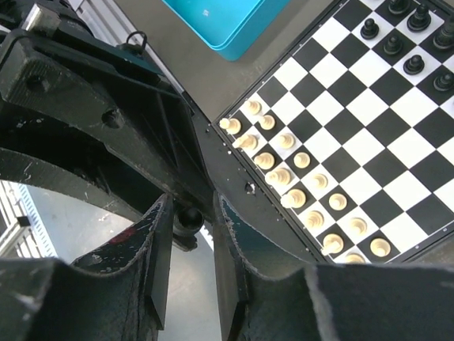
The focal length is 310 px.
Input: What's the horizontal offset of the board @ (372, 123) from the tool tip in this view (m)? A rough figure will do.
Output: 0.22 meters to the right, more or less.
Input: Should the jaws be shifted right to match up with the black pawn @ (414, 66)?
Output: yes
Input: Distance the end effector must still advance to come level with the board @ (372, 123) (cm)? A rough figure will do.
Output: Close to 20 centimeters.
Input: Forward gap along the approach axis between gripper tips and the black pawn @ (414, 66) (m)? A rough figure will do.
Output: Estimated 0.23 meters.
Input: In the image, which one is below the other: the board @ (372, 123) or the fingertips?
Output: The fingertips appear below the board @ (372, 123) in the image.
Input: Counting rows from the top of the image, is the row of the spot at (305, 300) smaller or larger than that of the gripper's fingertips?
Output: The row number is larger for the spot at (305, 300).
